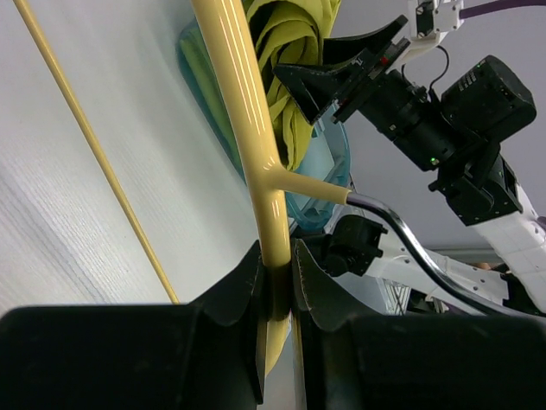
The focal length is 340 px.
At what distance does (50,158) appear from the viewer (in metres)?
0.303

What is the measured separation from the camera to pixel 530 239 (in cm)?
37.7

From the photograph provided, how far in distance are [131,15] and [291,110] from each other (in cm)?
21.3

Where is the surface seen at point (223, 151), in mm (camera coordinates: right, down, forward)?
(-71, -76, 485)

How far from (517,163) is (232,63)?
755 mm

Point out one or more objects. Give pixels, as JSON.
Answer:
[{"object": "hanger", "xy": [246, 109]}]

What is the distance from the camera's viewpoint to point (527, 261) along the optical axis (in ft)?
1.301

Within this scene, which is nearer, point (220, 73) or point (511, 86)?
point (220, 73)

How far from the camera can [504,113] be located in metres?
0.295

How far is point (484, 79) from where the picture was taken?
0.947ft

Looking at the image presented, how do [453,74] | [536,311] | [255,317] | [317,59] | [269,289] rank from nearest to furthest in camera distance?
[255,317]
[269,289]
[317,59]
[536,311]
[453,74]

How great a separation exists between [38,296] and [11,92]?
6.82 inches

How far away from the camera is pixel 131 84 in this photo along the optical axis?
377 millimetres

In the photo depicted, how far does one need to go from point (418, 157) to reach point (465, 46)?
0.372 metres

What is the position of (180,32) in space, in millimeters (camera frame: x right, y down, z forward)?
(-121, -226, 440)

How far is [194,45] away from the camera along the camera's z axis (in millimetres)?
409

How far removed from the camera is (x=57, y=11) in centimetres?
32.0

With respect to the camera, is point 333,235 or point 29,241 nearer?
point 29,241
